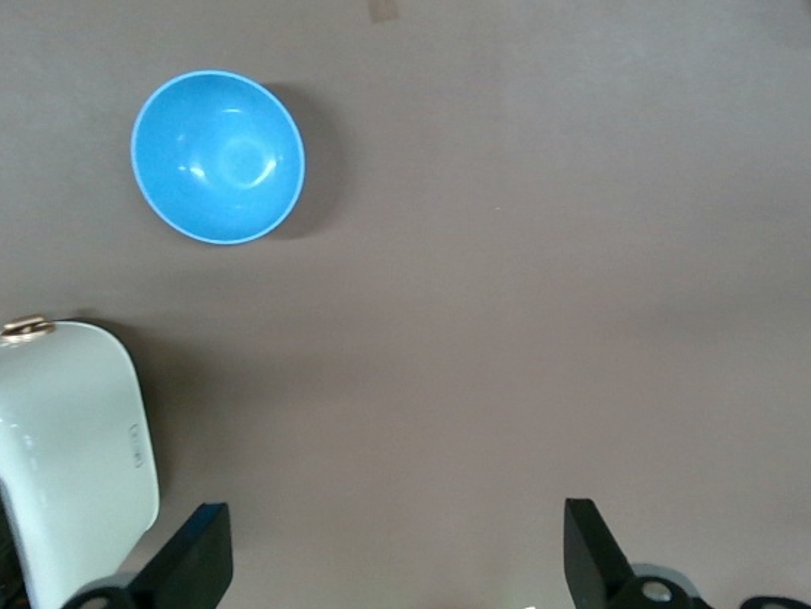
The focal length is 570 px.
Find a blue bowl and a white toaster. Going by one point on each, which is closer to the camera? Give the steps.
Blue bowl: at (217, 146), depth ≈ 48.1 cm
White toaster: at (61, 474), depth ≈ 42.2 cm
Depths: 42.2 < 48.1
Closer to the camera: white toaster
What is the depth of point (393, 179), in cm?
50.9
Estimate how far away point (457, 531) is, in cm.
61.1
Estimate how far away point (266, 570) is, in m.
0.612
